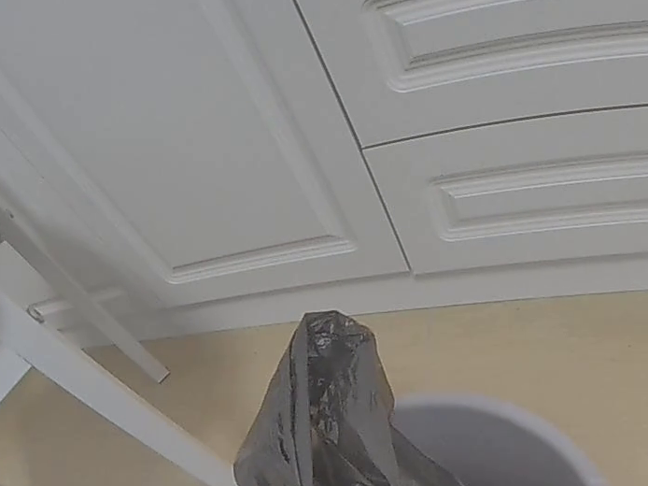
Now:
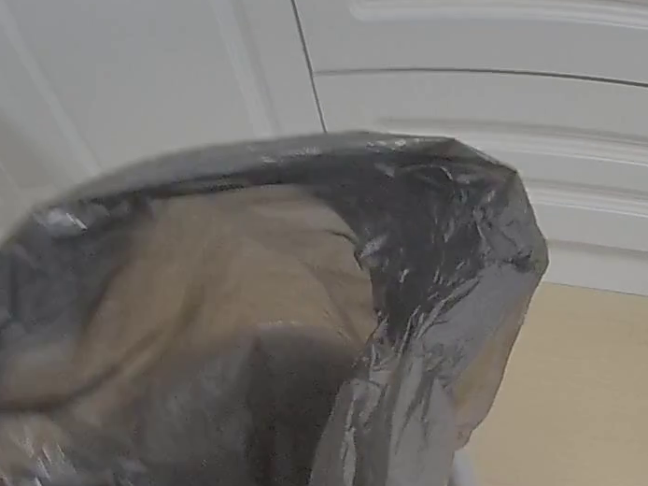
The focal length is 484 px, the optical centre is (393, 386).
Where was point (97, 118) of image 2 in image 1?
[158, 221]
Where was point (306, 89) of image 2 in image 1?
[358, 163]
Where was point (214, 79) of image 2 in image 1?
[268, 170]
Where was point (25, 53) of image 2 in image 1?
[77, 173]
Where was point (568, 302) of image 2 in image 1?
[634, 307]
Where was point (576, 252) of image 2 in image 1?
[634, 261]
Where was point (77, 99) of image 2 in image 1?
[135, 207]
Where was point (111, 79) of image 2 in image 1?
[167, 185]
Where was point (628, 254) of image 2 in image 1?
out of view
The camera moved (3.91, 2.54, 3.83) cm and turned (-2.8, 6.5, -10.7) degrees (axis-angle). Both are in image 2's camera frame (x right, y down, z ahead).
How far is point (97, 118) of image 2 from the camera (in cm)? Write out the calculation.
In image 1: (158, 221)
Lens distortion: too large to triangulate
Depth by eye ≈ 46.9 cm
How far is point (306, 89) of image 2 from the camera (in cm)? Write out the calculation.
In image 1: (358, 163)
Lens distortion: too large to triangulate
Depth by eye ≈ 40.5 cm
